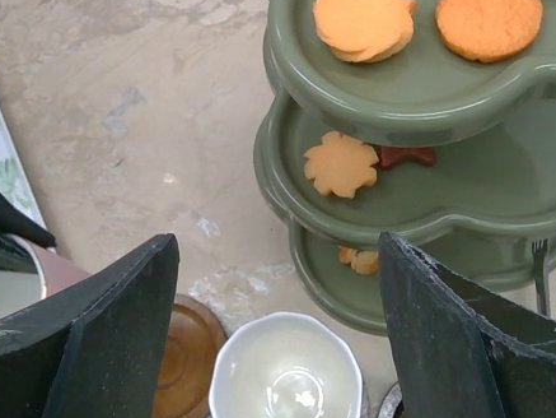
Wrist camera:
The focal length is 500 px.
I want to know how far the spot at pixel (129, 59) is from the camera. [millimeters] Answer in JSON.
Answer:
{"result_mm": 544}
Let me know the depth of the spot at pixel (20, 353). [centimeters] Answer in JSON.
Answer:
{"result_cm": 6.4}
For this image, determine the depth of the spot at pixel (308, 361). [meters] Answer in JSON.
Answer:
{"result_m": 0.293}
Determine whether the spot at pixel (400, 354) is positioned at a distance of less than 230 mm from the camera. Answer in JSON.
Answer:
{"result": true}
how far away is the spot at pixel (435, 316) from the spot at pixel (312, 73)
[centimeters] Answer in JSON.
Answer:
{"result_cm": 12.6}
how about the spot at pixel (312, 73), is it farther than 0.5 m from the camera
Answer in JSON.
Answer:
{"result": false}
